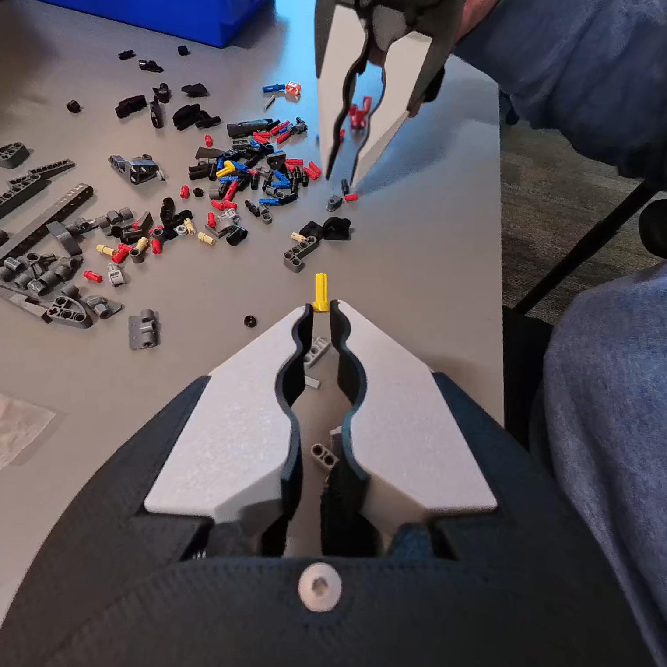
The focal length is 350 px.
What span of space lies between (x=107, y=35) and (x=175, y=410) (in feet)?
1.677

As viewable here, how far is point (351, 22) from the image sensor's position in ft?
0.778

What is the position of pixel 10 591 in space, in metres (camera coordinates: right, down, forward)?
(-0.140, 0.112, 0.145)

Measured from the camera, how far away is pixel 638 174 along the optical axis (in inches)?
14.62

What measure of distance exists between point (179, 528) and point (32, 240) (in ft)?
0.890

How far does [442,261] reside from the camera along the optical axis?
0.925ft

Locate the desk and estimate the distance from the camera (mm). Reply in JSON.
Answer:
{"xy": [425, 268], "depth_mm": 276}

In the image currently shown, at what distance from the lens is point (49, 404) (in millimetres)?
187

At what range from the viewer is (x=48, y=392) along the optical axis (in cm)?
19.0

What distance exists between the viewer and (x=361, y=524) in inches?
6.97

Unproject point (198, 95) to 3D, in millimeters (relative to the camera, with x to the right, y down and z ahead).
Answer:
(-135, -235, 352)

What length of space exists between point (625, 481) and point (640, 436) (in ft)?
0.087

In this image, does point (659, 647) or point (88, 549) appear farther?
point (659, 647)

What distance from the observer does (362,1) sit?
233 millimetres

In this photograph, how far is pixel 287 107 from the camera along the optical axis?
364 mm

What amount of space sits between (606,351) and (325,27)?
280 mm

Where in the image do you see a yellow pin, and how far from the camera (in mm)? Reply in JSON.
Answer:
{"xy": [320, 291], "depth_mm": 149}

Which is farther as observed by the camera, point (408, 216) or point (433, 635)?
point (408, 216)

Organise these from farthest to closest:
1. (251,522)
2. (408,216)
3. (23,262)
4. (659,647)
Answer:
(408,216)
(23,262)
(659,647)
(251,522)
